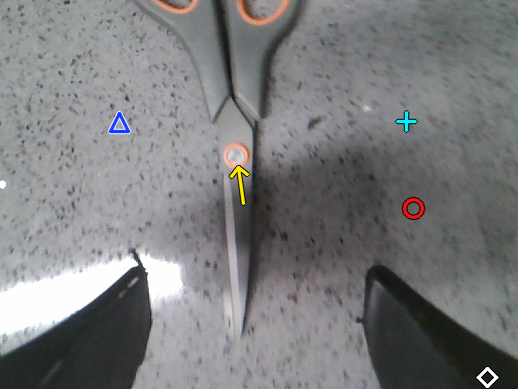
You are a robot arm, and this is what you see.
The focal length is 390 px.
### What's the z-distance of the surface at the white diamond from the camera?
6.6 cm

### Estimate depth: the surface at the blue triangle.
18.0 cm

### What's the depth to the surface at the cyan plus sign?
18.1 cm

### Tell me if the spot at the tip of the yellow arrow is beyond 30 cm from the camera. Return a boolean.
false

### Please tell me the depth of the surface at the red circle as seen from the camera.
18.2 cm

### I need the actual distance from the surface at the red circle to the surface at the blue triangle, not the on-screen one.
13.9 cm

